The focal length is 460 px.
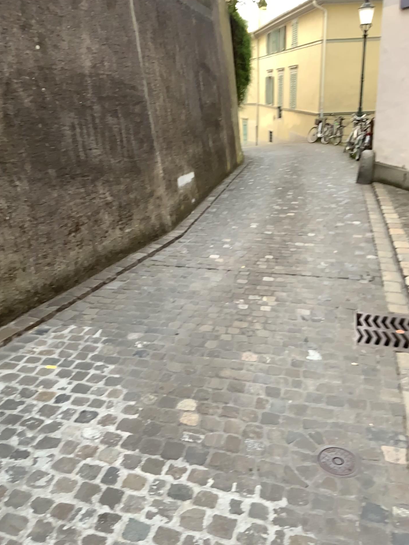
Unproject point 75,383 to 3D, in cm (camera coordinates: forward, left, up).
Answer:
(252, 70, -60)

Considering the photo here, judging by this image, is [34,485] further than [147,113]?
No

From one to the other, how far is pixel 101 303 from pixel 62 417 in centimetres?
140

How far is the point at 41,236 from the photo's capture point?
3.44 meters

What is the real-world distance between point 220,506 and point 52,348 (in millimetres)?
1572

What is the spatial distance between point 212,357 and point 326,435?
86cm

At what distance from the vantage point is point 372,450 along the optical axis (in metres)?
2.01

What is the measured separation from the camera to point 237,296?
3.60m

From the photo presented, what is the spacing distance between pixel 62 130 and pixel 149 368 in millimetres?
2087

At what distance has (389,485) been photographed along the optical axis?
71.9 inches

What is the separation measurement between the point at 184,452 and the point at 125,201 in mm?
2991

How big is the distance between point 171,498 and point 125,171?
3.36 metres

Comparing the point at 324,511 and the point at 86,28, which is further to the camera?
the point at 86,28

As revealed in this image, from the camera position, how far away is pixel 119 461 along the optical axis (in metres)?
1.97

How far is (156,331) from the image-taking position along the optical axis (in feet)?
10.1

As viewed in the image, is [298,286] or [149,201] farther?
[149,201]

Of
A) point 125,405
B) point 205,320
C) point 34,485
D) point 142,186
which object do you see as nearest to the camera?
point 34,485

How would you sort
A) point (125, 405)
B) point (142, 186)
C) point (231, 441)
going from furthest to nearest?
1. point (142, 186)
2. point (125, 405)
3. point (231, 441)

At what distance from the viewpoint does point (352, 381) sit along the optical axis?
250 centimetres

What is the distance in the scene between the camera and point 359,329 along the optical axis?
10.1 feet

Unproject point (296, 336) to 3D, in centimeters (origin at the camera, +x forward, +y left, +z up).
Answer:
(300, -59, -41)

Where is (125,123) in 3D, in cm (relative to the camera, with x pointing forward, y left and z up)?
(450, 77, 144)

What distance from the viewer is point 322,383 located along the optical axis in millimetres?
2489
